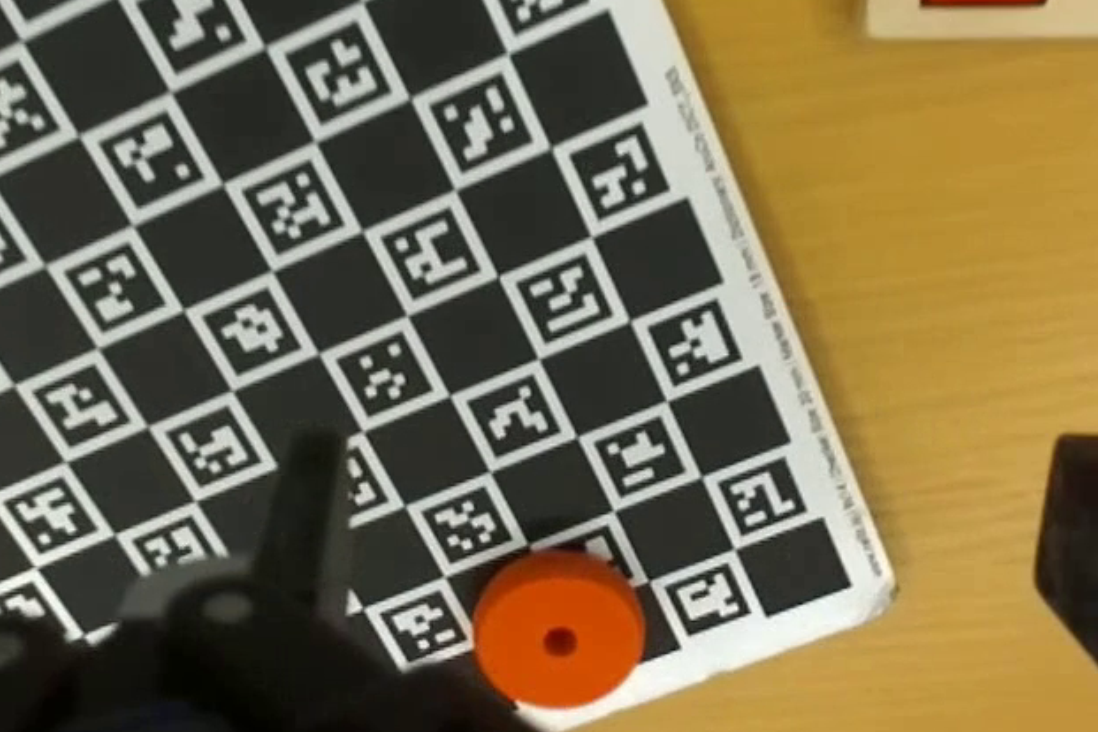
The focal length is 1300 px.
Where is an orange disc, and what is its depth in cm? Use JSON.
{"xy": [557, 612], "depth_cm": 27.6}
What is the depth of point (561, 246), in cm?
25.3
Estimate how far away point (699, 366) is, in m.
0.26
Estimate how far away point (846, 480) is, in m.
0.28
